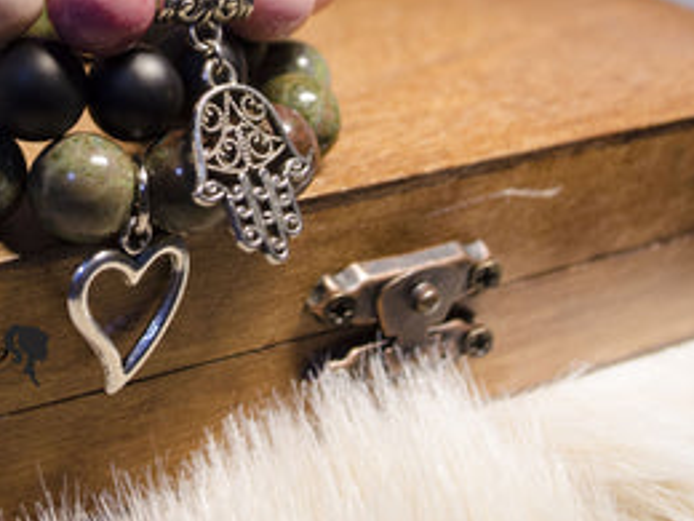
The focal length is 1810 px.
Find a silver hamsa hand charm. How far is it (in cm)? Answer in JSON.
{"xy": [249, 169], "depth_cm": 19.7}
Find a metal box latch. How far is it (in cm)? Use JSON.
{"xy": [409, 303], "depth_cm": 21.8}
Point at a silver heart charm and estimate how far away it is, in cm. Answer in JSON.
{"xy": [132, 276], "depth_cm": 19.7}
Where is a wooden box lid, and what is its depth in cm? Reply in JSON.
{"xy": [412, 166], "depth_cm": 21.7}
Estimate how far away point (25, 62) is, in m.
0.197
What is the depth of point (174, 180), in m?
0.196
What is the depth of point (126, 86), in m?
0.199
